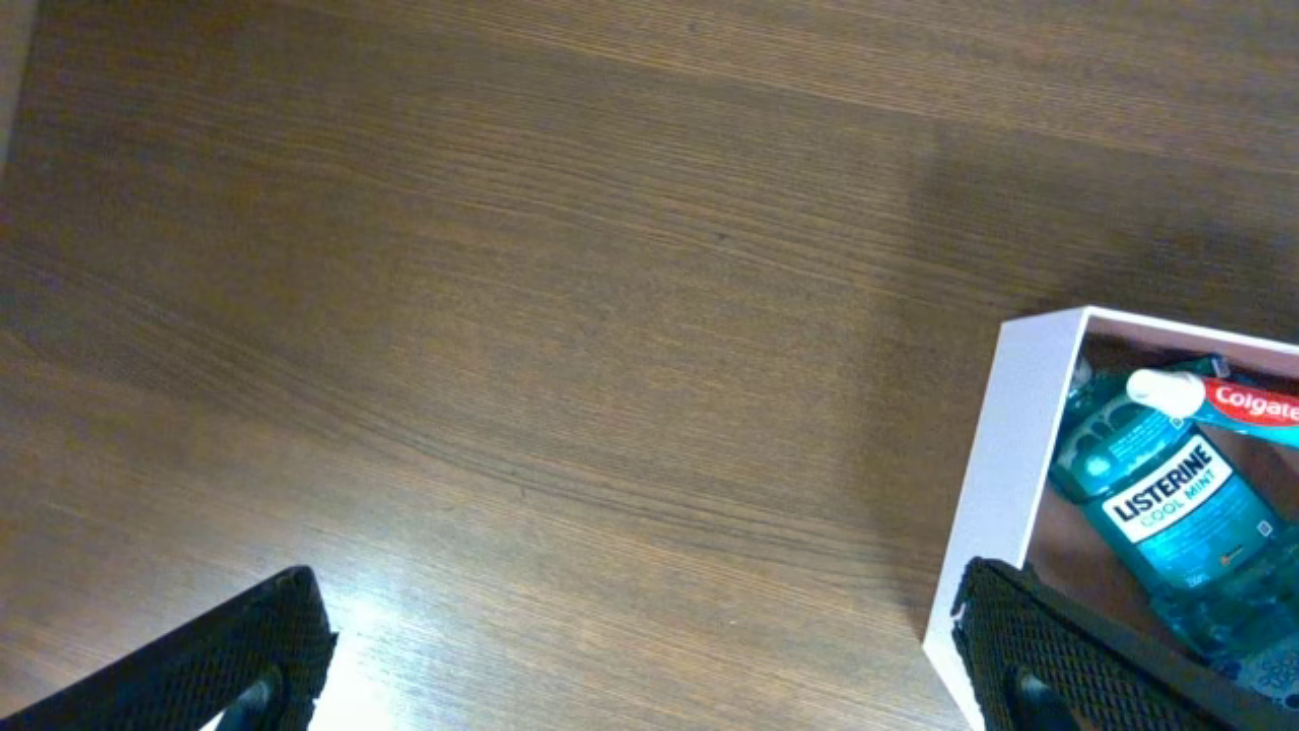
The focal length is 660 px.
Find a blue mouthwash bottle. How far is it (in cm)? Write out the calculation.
Location: (1198, 535)
Opposite edges: (1141, 580), (1246, 481)
Apparent span = √((1246 - 1141)² + (580 - 481)²) = 144 px
Physical span ≈ 6.8 cm
Depth = focal length · physical span / apparent span = 660 · 6.8 / 144 = 31.2 cm
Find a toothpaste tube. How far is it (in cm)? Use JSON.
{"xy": [1255, 413], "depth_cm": 30.0}
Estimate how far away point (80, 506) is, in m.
0.458
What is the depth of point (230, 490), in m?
0.440
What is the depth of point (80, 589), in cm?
45.7
